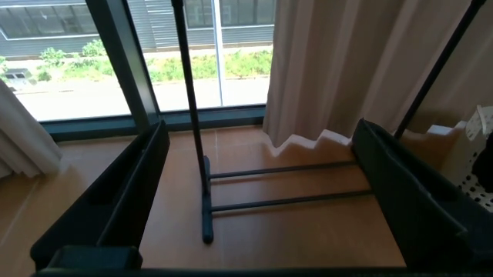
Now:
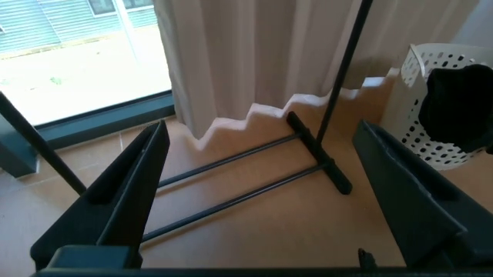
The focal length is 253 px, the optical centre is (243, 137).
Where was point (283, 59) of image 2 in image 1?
[359, 98]
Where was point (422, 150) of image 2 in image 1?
[476, 199]
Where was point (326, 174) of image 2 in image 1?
[376, 199]
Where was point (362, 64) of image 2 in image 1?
[429, 113]
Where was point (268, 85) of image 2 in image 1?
[341, 116]
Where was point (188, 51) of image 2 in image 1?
[288, 81]
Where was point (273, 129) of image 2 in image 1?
[337, 154]
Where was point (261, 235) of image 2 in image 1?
[313, 231]
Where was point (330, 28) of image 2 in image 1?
[405, 80]
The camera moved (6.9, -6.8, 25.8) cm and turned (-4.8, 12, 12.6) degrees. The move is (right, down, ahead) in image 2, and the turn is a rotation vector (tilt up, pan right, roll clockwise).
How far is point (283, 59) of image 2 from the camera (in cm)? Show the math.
Same point in image 1: (359, 98)
Lens distortion: small
Corrected for the turn = (359, 98) rotated by (4.8, -12, -12.6) degrees = (289, 62)
Disparity in x = 289 - 283 = 6 px, too small to triangulate
Estimated depth: about 90.7 cm
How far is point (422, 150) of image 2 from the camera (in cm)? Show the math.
Same point in image 1: (476, 199)
Lens distortion: small
Corrected for the turn = (476, 199) rotated by (4.8, -12, -12.6) degrees = (396, 131)
Disparity in x = 396 - 422 = -26 px
Pixels from centre = 396 - 243 = 153 px
Depth = (focal length * move right - pixels from centre * move ahead) / disparity = (253 * 6.9 - 153 * 25.8) / (-26) = (1745.7 - 3947.4) / (-26) = -2201.7 / (-26) = 84.7 cm
